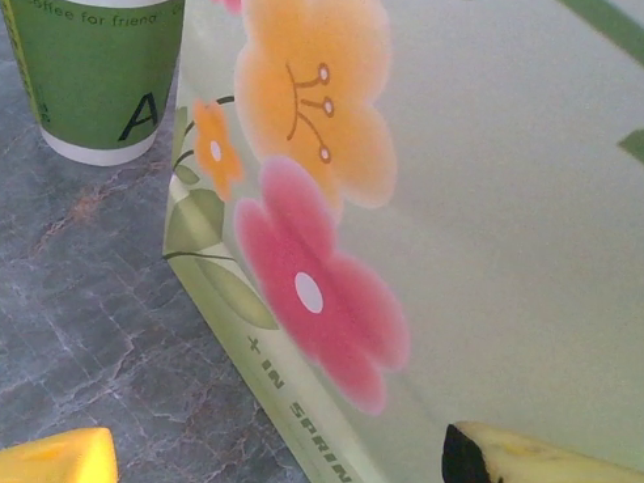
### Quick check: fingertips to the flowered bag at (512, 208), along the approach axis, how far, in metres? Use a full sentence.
The forward distance from the fingertips along the gripper's pointing direction to the flowered bag at (512, 208) is 0.010 metres.

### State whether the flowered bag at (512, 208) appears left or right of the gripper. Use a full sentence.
Relative to the end effector, the flowered bag at (512, 208) falls on the right.

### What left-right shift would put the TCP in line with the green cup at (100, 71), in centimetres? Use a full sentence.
The side-to-side move that centers the gripper on the green cup at (100, 71) is 7.2 centimetres left.

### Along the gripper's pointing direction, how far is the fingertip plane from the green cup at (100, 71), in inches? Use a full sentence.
For the fingertips to be even with the green cup at (100, 71), the arm must advance 5.9 inches.

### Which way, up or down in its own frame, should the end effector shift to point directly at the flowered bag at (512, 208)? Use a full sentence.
In the gripper frame, pointing straight at the flowered bag at (512, 208) requires the gripper to move up.

